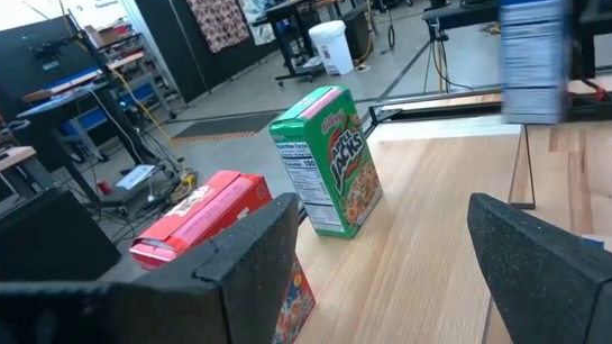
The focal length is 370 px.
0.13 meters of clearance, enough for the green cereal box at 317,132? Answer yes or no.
Yes.
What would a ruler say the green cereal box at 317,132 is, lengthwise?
Probably 0.128 meters.
